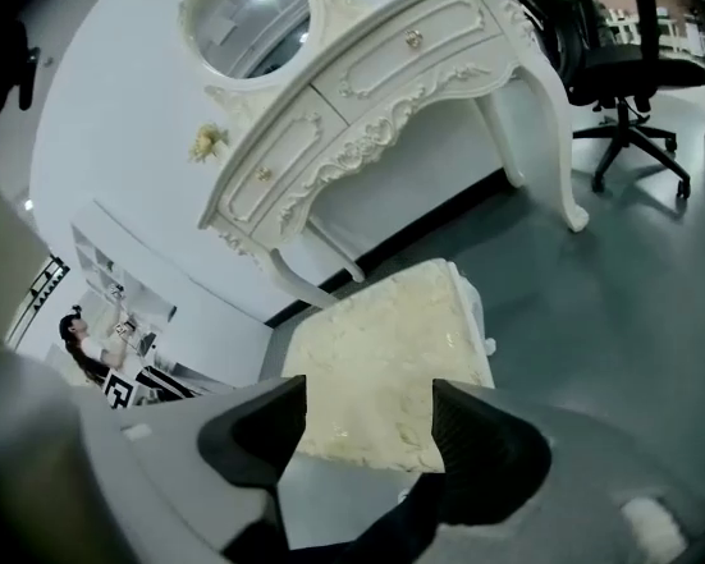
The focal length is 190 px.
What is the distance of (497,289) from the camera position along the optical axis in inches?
22.49

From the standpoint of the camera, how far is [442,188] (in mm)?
808

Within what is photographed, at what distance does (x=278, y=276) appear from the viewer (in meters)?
0.618

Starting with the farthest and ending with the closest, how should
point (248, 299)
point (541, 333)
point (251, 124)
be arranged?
point (248, 299) > point (541, 333) > point (251, 124)

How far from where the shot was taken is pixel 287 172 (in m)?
0.409

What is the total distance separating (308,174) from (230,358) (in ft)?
4.746

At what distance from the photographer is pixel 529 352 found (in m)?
0.408

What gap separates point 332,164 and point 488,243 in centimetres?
67.2

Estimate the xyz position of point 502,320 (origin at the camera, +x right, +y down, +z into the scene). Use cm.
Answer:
(47.5, 12.0, 51.0)

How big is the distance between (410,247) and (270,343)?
53.21 inches

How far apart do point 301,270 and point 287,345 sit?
58.6 centimetres

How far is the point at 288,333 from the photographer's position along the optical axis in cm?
144.9

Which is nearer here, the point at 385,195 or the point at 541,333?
the point at 541,333

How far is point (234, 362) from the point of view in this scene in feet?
4.243

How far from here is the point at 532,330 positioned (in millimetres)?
427

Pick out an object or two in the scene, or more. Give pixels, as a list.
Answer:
- cushion [387, 349]
- black office chair [625, 68]
- table [381, 105]

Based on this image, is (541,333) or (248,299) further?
(248,299)

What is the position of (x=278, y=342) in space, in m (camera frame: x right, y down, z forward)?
(-0.602, 0.479, 1.479)
